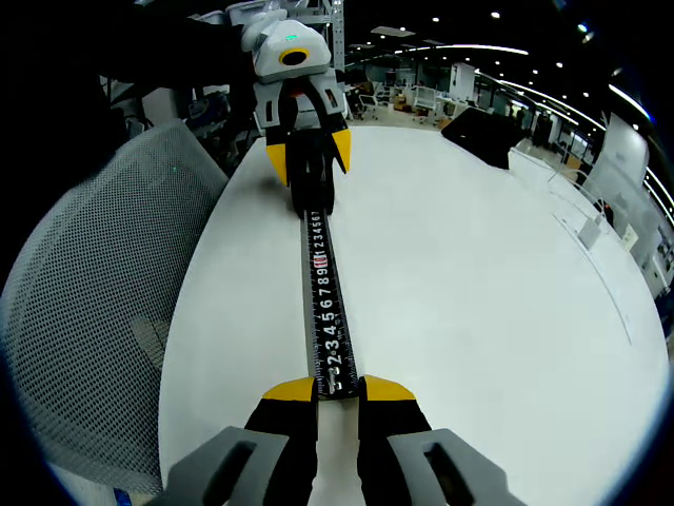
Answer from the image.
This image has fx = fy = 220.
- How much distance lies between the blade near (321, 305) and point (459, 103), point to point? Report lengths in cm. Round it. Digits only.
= 415
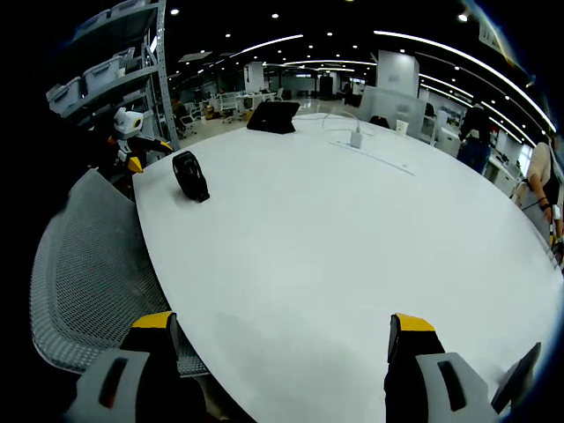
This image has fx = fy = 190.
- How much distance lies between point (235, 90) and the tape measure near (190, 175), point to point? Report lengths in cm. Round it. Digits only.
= 552
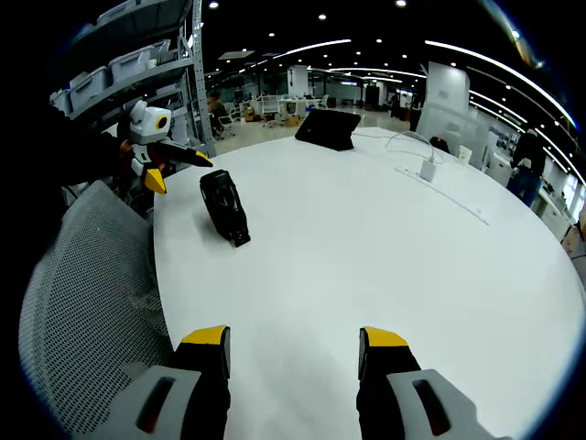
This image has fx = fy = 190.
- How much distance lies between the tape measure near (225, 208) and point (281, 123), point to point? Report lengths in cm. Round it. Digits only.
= 380
